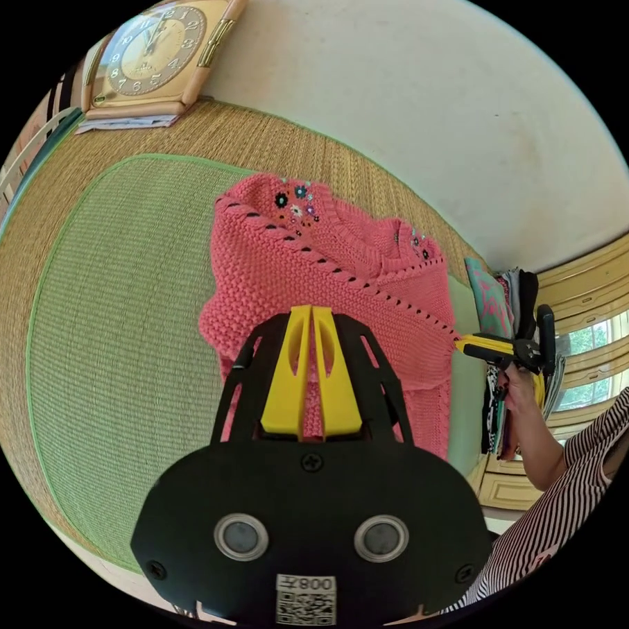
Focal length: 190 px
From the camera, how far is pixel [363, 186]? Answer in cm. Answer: Approx. 39.7 cm
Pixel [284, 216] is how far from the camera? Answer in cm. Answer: Approx. 25.3 cm
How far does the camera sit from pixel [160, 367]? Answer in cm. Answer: Approx. 16.8 cm
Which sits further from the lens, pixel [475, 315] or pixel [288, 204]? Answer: Pixel [475, 315]
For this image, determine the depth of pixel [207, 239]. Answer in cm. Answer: Approx. 21.7 cm
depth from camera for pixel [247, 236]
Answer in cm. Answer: Approx. 19.7 cm
